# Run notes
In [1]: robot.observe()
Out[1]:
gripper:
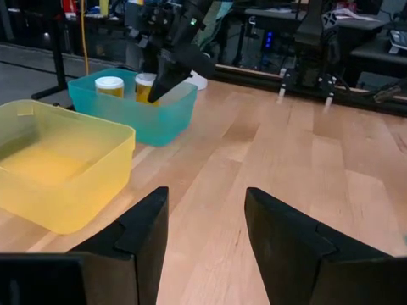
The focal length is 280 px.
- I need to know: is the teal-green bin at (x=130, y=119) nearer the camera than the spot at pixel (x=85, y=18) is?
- yes
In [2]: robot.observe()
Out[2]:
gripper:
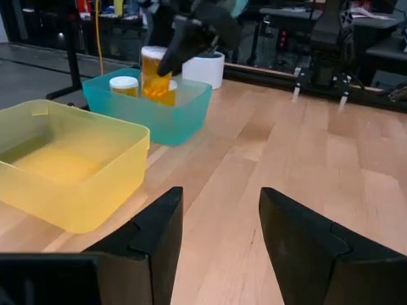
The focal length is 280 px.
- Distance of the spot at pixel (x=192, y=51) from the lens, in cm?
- The camera is 37.4 cm from the spot at pixel (x=192, y=51).
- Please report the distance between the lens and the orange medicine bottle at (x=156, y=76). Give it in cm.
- Approximately 38.9 cm.
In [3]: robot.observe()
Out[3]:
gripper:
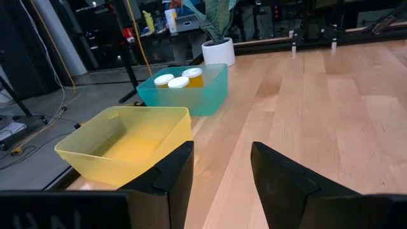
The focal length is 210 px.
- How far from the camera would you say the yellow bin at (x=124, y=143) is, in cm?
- It's roughly 39.8 cm from the lens.
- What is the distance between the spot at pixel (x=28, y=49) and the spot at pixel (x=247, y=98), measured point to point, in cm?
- It comes to 422.0 cm.
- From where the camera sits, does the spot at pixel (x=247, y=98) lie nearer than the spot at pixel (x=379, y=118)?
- no
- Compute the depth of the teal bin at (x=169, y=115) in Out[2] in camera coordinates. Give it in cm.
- 38.0 cm.
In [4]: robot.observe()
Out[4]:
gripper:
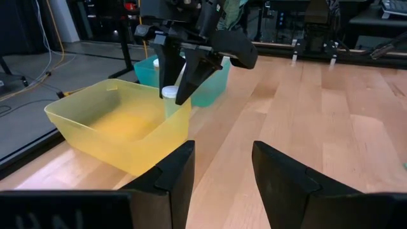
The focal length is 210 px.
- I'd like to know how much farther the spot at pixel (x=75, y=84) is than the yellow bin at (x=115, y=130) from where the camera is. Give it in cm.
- That's about 216.3 cm.
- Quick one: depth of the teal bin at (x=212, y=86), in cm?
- 40.2 cm, roughly.
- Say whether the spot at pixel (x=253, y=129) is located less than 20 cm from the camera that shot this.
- no
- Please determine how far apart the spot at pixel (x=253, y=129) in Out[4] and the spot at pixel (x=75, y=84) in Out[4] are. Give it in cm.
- Just about 277.5 cm.
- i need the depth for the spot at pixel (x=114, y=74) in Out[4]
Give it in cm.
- 272.3 cm.
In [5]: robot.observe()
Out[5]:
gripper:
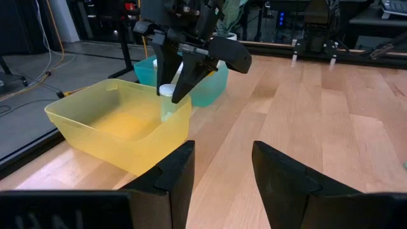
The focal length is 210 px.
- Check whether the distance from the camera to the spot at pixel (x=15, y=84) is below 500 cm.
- yes
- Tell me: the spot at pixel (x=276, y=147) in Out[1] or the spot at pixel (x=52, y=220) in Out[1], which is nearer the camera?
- The spot at pixel (x=52, y=220) in Out[1] is closer.
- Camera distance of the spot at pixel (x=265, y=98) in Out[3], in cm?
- Close to 42.6 cm.
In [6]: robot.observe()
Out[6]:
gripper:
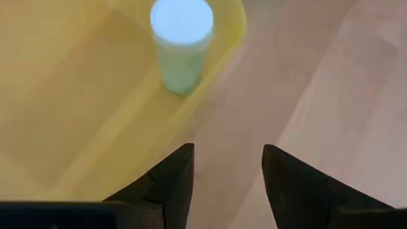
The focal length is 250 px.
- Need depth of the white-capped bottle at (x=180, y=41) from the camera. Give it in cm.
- I'd estimate 9.7 cm.
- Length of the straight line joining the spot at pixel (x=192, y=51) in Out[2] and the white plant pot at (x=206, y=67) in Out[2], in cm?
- Straight line: 25.7 cm.
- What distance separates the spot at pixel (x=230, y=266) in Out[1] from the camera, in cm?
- It's roughly 24.5 cm from the lens.
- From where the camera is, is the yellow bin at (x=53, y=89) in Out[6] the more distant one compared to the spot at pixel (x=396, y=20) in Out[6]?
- no
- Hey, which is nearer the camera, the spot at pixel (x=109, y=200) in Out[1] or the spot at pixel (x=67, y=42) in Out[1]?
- The spot at pixel (x=109, y=200) in Out[1] is the nearer one.
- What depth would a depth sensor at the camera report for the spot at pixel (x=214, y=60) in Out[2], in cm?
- Close to 62.5 cm.
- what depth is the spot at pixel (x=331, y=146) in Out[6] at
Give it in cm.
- I'd estimate 15.7 cm.
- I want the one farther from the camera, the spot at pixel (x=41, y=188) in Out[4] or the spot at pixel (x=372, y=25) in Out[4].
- The spot at pixel (x=372, y=25) in Out[4].
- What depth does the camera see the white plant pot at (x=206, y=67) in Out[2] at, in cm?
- It's about 62.4 cm away.
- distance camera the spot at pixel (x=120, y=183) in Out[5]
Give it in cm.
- 25.8 cm or so.
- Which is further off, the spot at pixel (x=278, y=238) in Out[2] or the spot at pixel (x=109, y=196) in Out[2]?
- The farther one is the spot at pixel (x=109, y=196) in Out[2].
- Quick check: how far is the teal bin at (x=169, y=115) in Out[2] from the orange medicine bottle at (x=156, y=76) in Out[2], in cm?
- roughly 6.1 cm
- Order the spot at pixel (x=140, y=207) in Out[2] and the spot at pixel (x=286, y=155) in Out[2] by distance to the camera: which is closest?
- The spot at pixel (x=140, y=207) in Out[2] is nearer.
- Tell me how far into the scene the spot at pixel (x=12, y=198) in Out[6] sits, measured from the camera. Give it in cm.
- 13.0 cm from the camera.
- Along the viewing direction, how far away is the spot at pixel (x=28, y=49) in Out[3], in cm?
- Its depth is about 328.9 cm.
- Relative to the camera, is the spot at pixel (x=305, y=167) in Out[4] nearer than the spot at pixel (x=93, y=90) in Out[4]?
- yes
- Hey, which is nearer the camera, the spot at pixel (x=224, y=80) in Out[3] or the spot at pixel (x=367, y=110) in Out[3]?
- The spot at pixel (x=367, y=110) in Out[3], by the look of it.
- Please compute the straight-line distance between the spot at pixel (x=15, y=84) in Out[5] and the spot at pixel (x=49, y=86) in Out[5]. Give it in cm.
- Best guess: 48.9 cm.
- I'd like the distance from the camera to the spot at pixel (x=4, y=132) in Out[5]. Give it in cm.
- 171.9 cm.
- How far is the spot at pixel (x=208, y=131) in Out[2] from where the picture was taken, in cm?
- 46.6 cm.
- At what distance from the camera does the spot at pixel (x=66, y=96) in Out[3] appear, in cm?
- Roughly 344.1 cm from the viewpoint.
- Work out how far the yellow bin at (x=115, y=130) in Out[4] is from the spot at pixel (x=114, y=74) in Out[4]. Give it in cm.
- That's roughly 265.8 cm.
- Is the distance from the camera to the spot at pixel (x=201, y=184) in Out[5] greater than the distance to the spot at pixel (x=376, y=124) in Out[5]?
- no
